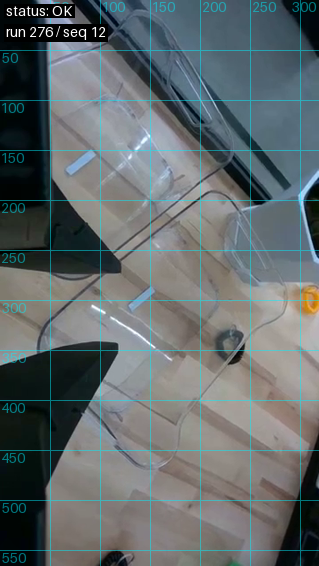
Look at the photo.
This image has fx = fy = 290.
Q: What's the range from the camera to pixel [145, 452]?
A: 14.1 inches
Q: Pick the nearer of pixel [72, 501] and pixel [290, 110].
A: pixel [72, 501]
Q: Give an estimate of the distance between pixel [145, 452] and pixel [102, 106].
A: 17.5 inches
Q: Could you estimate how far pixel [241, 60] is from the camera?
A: 68.1 inches
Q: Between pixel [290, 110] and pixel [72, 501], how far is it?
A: 92.5 inches
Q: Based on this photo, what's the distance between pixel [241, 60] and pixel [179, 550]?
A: 88.4 inches
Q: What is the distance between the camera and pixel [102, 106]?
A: 14.3 inches
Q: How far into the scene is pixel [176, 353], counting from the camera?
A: 15.3 inches
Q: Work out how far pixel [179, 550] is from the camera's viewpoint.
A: 14.6 inches
